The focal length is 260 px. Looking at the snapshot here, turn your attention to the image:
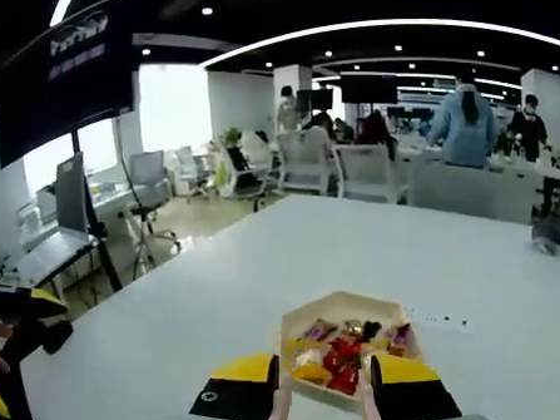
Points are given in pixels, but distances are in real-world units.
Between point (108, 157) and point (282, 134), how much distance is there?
3529mm

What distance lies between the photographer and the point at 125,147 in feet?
13.771

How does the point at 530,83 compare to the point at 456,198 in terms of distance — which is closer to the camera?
the point at 456,198

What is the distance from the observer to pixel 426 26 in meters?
3.148

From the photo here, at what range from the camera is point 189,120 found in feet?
16.990

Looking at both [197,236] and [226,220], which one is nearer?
[197,236]

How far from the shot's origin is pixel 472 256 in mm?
526

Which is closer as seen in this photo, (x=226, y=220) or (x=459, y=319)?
(x=459, y=319)

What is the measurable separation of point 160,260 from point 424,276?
92.88 inches

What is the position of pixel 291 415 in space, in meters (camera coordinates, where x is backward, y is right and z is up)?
(-0.254, 0.002, -0.249)

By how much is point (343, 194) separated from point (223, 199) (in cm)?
254.5

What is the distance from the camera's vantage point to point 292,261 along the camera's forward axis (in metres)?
0.626

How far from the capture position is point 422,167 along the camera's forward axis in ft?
3.057

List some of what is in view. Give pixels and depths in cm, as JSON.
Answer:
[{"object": "container", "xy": [303, 326], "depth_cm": 39.6}]

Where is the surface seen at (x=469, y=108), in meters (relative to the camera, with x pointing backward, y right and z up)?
(-1.620, 1.462, 0.870)

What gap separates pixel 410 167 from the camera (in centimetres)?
95.2

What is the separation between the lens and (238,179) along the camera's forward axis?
2425mm

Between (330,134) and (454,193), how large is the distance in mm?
1518
